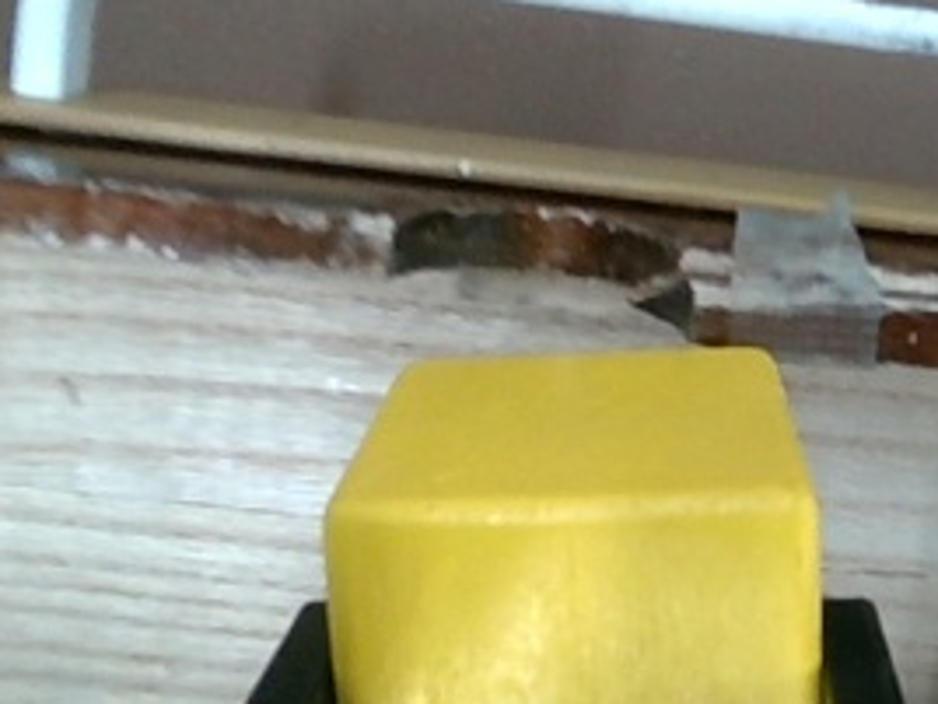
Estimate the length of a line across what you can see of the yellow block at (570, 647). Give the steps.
Real size ~ 4.8 cm
Endpoints: (338, 659), (817, 636)
Size in pixels = sqrt((817 - 338)**2 + (659 - 636)**2) = 480 px
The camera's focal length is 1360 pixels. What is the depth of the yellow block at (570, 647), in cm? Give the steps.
Depth = focal length * real size / size in pixels = 1360 * 4.8 / 480 = 13.6 cm
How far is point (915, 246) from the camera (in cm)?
20.0
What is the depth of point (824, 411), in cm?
25.3
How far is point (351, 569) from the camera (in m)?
0.134
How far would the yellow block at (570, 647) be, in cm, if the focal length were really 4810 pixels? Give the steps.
Depth = focal length * real size / size in pixels = 4810 * 4.8 / 480 = 48.1 cm
